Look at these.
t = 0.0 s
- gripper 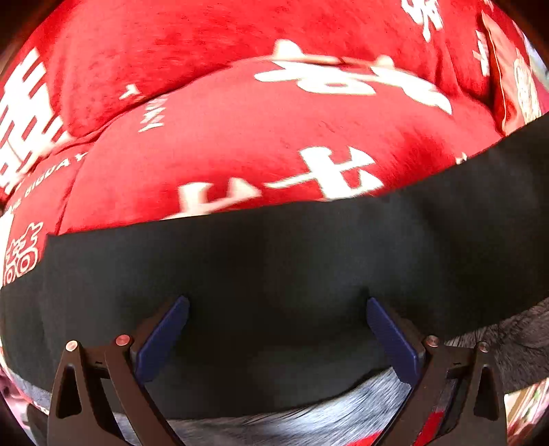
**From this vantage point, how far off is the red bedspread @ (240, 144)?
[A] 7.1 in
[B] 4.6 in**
[A]

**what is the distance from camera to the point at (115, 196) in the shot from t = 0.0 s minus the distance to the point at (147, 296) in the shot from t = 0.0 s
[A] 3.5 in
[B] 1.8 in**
[B]

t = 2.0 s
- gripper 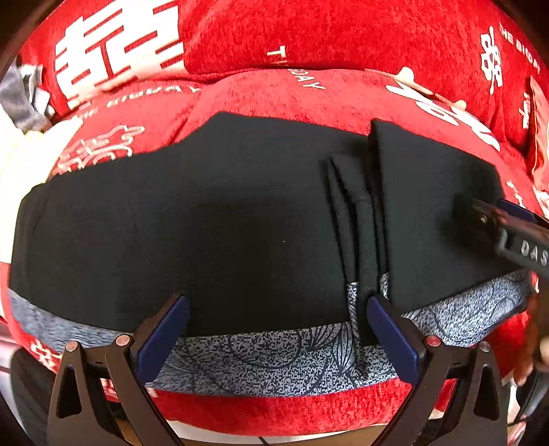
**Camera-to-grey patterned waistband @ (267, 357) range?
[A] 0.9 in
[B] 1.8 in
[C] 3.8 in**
[C]

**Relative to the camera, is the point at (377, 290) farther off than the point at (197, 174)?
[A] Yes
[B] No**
[B]

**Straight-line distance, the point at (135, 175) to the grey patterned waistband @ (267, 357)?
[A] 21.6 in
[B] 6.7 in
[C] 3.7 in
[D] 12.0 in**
[B]

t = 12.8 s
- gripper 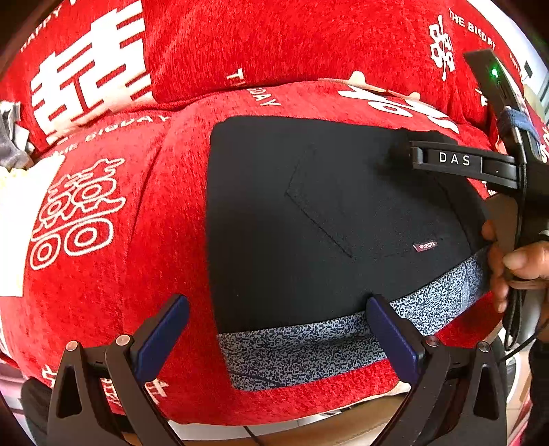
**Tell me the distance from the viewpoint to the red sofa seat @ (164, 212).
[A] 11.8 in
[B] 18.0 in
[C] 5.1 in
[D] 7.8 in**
[D]

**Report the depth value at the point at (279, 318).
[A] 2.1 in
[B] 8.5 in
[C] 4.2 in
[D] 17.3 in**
[C]

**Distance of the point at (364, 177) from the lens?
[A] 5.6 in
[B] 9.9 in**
[A]

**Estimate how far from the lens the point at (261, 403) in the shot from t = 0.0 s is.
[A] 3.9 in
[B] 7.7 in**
[A]

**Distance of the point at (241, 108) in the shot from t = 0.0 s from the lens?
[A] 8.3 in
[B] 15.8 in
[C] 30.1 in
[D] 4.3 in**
[A]

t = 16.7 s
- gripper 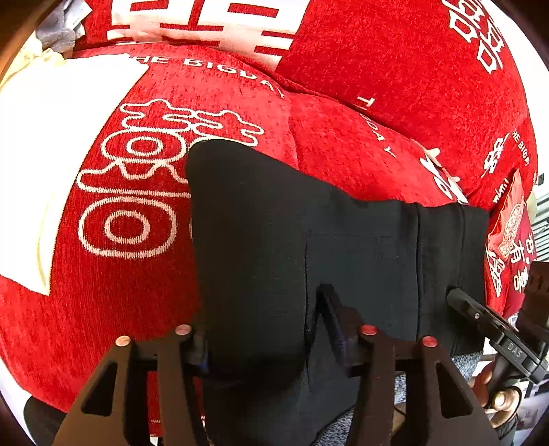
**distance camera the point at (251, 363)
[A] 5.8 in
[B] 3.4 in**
[B]

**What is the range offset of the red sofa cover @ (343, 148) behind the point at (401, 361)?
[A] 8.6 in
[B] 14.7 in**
[A]

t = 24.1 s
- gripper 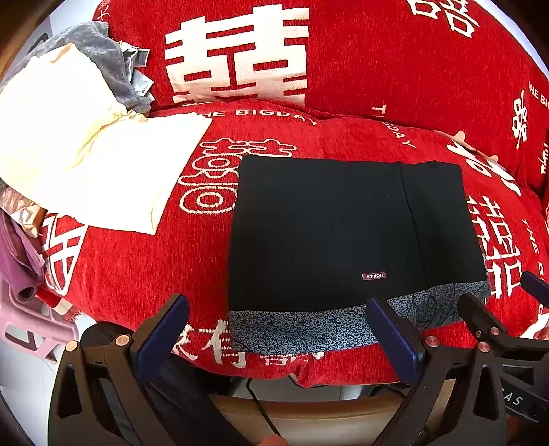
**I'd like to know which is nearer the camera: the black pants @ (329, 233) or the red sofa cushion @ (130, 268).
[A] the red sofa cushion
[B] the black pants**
[B]

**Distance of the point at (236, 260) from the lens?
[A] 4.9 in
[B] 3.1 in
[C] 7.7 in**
[C]

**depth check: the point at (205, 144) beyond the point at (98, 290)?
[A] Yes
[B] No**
[A]

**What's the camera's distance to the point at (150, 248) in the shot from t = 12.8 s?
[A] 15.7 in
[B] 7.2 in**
[B]

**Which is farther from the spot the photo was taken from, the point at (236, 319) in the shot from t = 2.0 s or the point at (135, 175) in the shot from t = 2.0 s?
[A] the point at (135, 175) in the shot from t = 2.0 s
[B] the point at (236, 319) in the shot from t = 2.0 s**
[A]

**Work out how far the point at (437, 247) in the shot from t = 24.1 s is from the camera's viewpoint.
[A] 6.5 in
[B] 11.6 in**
[A]

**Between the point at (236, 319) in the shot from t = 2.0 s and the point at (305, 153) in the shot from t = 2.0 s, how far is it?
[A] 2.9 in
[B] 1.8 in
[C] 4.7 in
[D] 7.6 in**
[C]

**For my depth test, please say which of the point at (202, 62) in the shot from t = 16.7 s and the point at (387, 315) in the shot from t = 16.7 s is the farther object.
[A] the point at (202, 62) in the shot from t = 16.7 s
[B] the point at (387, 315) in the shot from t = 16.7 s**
[A]

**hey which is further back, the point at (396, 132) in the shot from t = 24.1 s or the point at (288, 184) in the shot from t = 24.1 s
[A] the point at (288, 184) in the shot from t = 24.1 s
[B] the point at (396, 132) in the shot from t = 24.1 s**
[B]

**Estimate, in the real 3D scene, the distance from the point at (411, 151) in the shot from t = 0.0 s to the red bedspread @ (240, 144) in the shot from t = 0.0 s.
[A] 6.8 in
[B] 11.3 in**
[A]

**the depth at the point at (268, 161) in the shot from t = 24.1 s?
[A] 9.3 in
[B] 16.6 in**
[A]

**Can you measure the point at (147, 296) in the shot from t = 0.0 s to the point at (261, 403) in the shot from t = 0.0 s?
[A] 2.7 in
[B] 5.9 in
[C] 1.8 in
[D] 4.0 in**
[D]

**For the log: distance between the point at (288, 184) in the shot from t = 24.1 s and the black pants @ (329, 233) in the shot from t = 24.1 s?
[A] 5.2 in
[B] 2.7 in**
[B]

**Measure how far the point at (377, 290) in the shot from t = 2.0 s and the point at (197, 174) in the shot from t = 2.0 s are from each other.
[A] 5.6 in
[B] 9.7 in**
[A]

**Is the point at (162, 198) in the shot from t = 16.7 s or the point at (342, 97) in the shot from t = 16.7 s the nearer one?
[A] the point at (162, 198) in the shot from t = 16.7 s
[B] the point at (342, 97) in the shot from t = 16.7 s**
[A]

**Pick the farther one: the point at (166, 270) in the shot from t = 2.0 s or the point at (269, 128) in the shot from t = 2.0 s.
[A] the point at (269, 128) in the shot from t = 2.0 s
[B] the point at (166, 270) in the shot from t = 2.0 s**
[A]

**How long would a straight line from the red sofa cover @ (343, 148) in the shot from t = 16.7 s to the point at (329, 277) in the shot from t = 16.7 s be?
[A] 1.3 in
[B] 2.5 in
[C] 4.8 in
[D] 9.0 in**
[D]

